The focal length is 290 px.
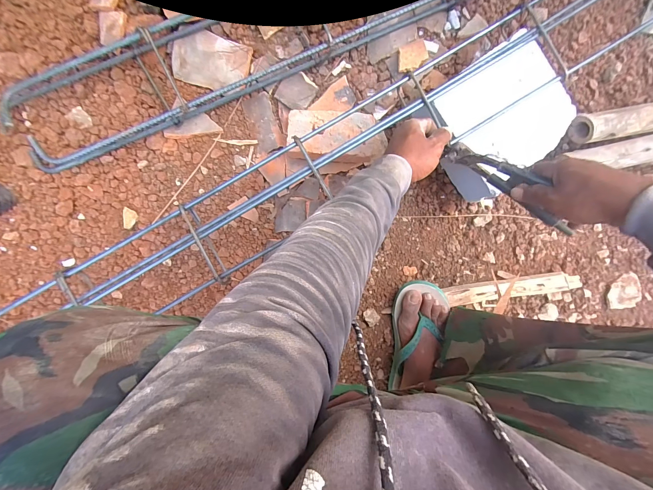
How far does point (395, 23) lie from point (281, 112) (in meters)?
0.27

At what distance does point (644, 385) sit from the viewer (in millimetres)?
236

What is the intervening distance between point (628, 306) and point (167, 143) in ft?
3.36

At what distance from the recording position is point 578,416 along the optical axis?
247mm

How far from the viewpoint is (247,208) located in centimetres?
49.0

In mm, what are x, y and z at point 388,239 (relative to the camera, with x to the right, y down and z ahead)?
(131, -11, 621)

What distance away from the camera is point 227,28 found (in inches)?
21.56

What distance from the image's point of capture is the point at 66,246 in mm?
568

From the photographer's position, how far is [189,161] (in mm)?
586

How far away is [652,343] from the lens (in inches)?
10.68

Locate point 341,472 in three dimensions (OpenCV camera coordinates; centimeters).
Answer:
(0.7, 11.5, 14.9)

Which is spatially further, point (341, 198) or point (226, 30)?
point (226, 30)

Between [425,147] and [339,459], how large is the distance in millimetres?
394

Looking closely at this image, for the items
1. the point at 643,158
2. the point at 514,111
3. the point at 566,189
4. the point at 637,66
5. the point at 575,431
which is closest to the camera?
the point at 575,431

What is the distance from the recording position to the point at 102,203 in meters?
0.58

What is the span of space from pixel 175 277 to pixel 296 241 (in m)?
0.42

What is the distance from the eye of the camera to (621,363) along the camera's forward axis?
0.838 feet

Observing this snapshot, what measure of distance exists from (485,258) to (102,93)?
834mm

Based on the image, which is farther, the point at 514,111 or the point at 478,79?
the point at 478,79

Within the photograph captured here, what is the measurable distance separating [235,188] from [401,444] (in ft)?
1.74

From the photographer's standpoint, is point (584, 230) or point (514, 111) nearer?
point (514, 111)

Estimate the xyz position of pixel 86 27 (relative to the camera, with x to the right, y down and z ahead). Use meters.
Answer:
(-0.441, -0.400, 0.540)

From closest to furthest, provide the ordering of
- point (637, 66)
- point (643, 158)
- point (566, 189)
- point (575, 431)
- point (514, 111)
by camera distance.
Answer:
point (575, 431)
point (566, 189)
point (514, 111)
point (643, 158)
point (637, 66)
